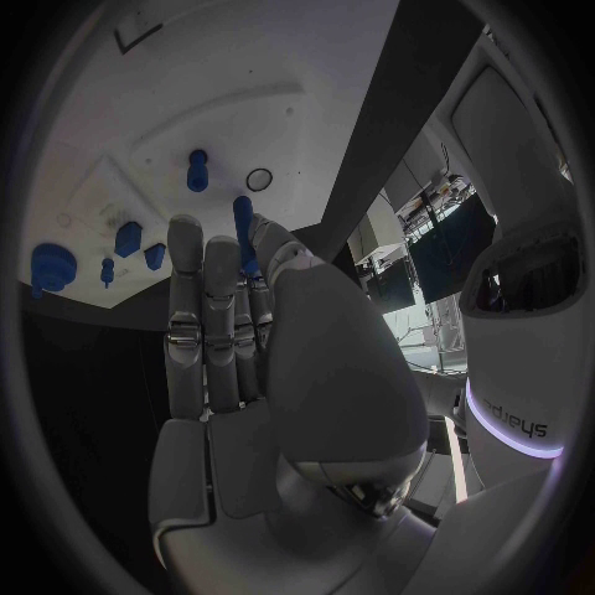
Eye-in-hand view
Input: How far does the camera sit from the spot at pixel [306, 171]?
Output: 5.5 inches
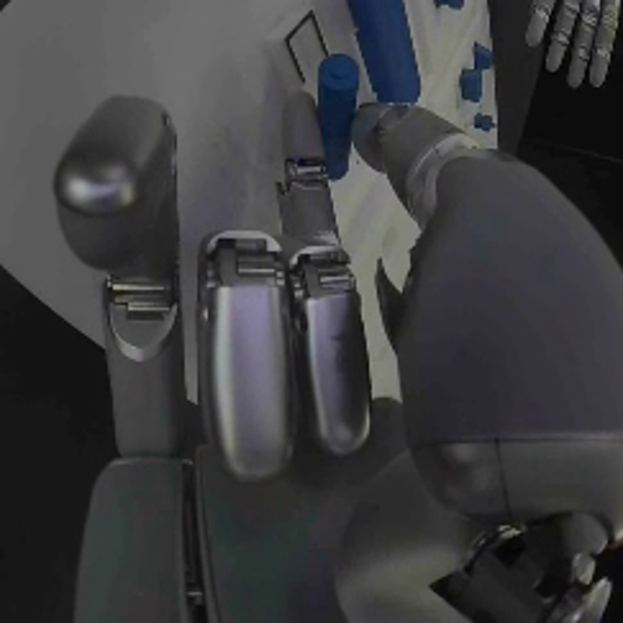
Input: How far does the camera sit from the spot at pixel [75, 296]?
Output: 4.8 inches
